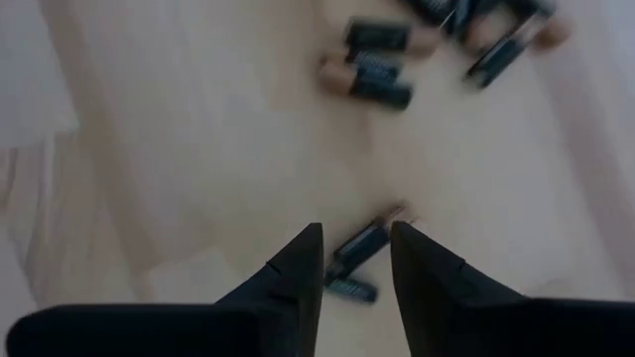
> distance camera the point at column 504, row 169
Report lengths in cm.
18.4 cm
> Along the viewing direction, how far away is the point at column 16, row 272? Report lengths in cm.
15.3 cm
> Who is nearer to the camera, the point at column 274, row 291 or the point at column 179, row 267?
the point at column 274, row 291
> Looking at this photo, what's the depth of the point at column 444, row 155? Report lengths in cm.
18.0 cm
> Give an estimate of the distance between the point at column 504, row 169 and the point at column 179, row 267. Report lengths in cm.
18.4 cm
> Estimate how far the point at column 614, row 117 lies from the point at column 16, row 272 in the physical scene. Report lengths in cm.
33.6 cm
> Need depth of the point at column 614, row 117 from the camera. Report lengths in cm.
19.4 cm
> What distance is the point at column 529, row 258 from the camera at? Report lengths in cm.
18.3 cm
